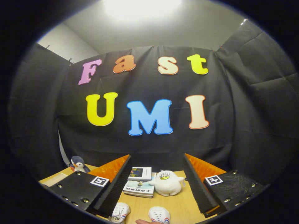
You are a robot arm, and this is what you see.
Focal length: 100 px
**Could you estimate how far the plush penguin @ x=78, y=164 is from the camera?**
Looks like 48.3 centimeters.

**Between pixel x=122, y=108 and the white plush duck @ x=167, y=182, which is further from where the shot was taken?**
The more distant is pixel x=122, y=108.

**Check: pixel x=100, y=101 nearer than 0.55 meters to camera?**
no

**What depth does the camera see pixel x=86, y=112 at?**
Somewhere near 89.4 centimeters.

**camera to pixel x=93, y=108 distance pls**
Roughly 88.7 centimeters from the viewpoint.

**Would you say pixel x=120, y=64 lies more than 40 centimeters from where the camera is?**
yes

